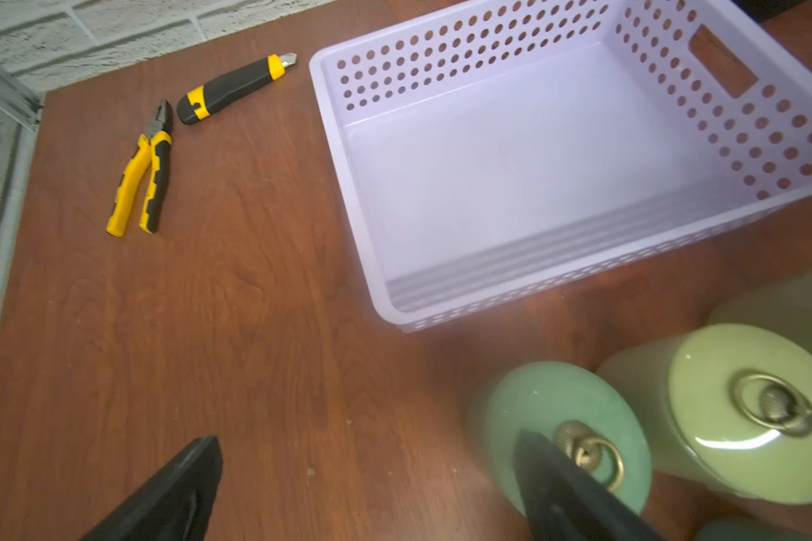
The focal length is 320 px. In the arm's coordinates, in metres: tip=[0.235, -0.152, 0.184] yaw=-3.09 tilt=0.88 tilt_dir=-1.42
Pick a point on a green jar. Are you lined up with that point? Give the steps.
Green jar: at (725, 392)
Spot straight below the gripper: (396, 424)
Gap right in the image ≈ 0.168 m
Gap up in the image ≈ 0.016 m
Image right, in the arm's axes = (cos(yaw), sin(yaw)) = (cos(-3.09), sin(-3.09)) = (-0.999, -0.052)
Image up, in the arm's axes = (-sin(yaw), cos(yaw)) = (0.052, -0.999)
Move = gap right · image right + gap up · image up = 0.168 · (-0.999, -0.052) + 0.016 · (0.052, -0.999) = (-0.167, -0.025) m
New position = tip + move = (0.235, -0.152) + (-0.167, -0.025) = (0.068, -0.177) m
Length of the move = √((-0.167)² + (-0.025)²) = 0.169 m
Lined up (within 0.02 m)? 0.169 ≥ 0.02, so no
